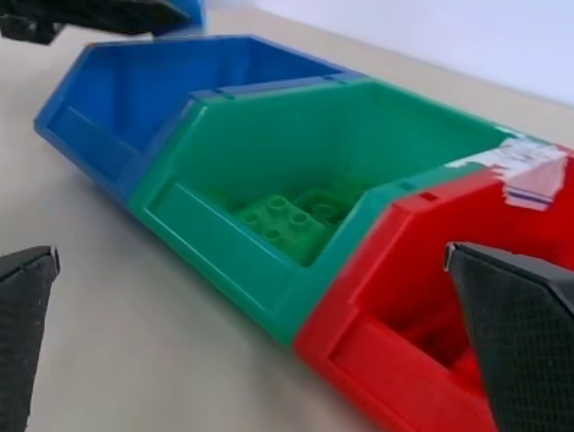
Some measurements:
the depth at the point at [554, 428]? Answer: 2.9 inches.
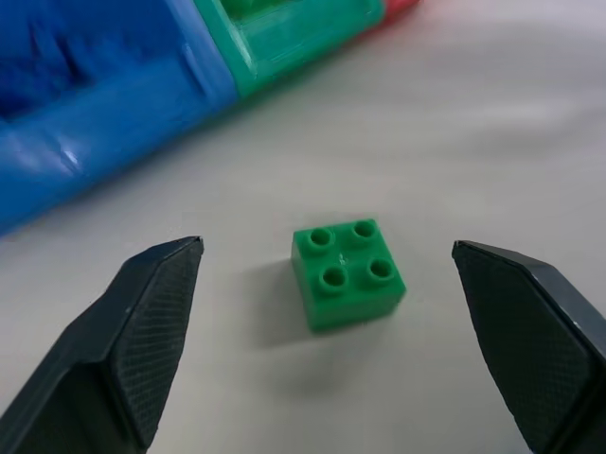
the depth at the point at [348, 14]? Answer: 8.1 inches.
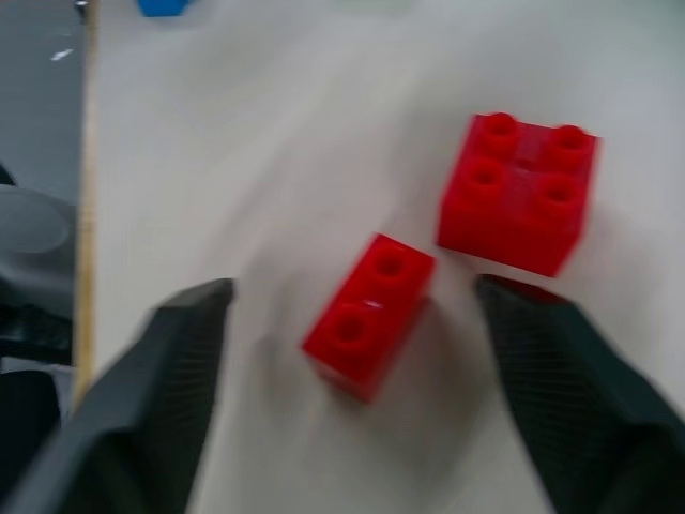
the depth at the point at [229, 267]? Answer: 5.0 inches.
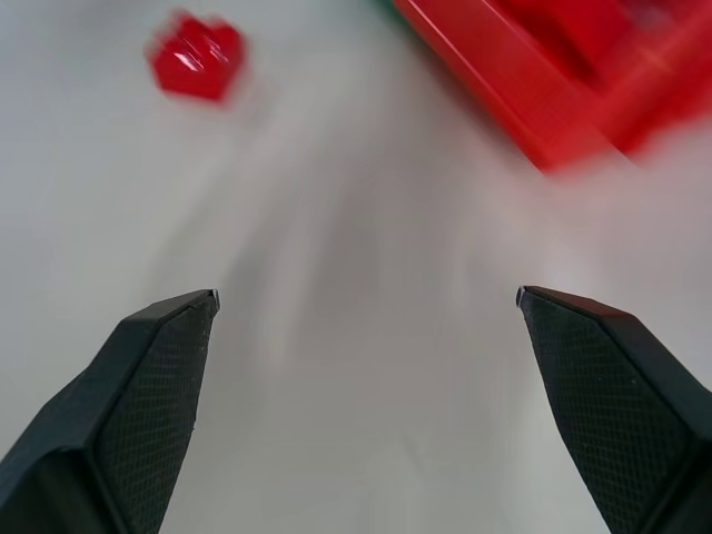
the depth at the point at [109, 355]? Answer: 2.6 inches.
